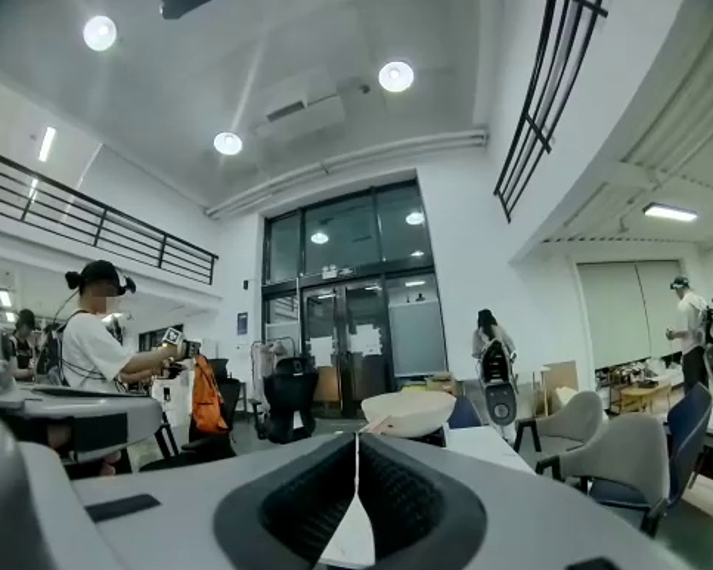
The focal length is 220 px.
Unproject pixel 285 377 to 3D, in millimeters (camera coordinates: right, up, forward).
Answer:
(-606, -763, 1722)

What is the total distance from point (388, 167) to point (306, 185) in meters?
1.74

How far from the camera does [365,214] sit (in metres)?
4.48

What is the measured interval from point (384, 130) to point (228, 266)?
4.30 meters

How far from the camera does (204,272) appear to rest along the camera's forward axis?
4452mm

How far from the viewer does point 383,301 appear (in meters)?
3.78

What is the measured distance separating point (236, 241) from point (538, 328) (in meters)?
5.99

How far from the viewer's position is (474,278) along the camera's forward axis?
317.5 cm

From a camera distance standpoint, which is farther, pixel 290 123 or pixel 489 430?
pixel 290 123

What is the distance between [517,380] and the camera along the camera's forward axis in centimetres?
246.5

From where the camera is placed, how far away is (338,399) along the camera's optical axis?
137.82 inches

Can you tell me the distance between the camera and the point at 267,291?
4.50m

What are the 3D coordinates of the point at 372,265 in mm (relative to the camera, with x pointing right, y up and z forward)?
(285, 357, 3975)

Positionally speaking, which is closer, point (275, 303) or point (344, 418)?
point (344, 418)

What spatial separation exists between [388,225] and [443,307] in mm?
1919

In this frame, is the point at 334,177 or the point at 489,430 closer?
the point at 489,430

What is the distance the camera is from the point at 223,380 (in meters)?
1.28

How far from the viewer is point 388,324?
3.64 m

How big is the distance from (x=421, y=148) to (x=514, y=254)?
8.191 ft

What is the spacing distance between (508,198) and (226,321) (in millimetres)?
5620

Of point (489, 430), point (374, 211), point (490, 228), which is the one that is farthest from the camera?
point (374, 211)

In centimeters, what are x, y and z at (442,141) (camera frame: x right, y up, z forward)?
(151.1, 266.1, 367.7)

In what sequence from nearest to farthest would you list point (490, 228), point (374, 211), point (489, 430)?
point (489, 430), point (490, 228), point (374, 211)
